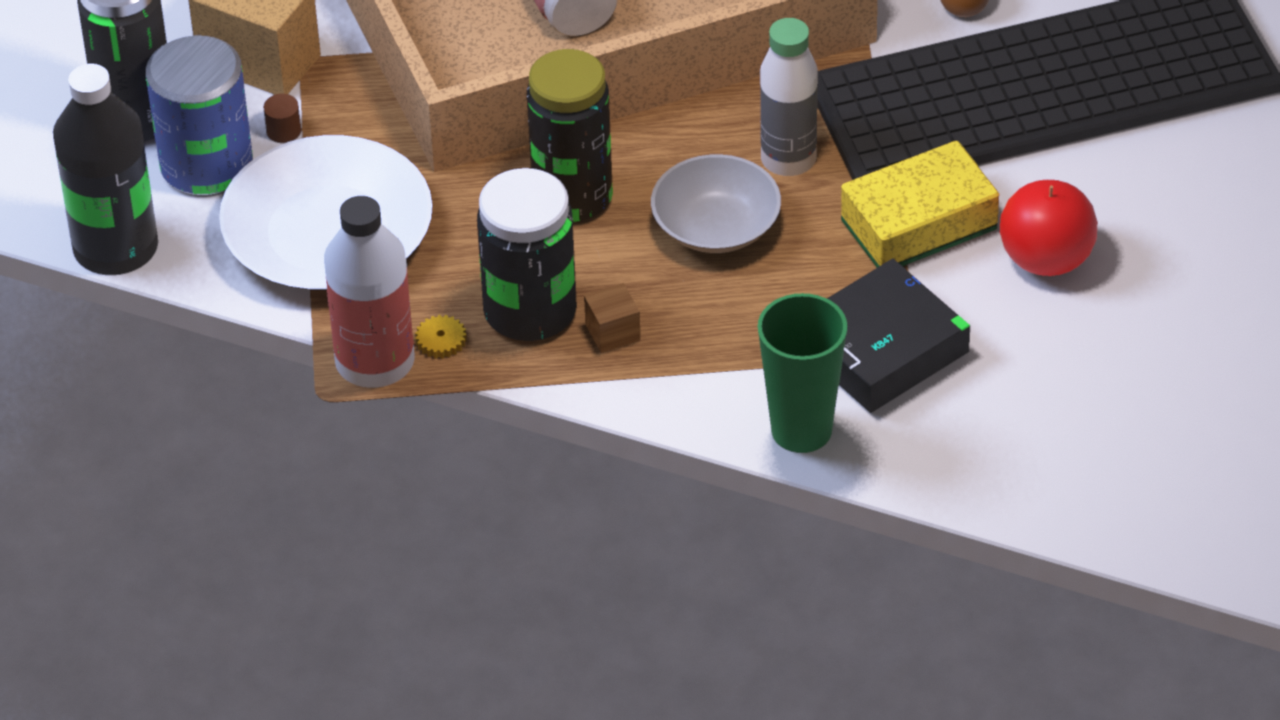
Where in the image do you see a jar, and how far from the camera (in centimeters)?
[572,127], 337.6 centimeters

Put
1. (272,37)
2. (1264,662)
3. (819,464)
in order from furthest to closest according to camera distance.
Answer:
(1264,662) > (272,37) > (819,464)

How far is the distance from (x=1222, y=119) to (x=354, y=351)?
72.8 centimetres

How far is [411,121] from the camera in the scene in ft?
11.566

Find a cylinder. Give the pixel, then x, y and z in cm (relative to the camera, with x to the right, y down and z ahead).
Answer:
(282,118), at (-28.2, -19.1, 350.6)

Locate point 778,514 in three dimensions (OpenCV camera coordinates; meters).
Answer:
(0.137, 0.152, 4.379)

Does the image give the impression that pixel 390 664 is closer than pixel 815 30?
No

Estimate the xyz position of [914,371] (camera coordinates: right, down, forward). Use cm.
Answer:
(20.5, 0.9, 332.4)

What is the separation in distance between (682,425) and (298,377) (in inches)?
49.42

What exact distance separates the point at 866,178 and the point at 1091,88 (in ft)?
0.719

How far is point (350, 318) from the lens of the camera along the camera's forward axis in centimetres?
329.5

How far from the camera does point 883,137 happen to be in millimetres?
3491

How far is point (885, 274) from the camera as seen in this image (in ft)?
11.064

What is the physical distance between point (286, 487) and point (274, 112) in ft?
3.163

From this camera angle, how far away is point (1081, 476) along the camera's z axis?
3.276 metres

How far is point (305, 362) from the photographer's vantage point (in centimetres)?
340.2

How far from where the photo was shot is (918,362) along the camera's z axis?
130.71 inches

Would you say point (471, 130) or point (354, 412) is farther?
point (354, 412)

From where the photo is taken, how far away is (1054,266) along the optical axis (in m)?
3.377
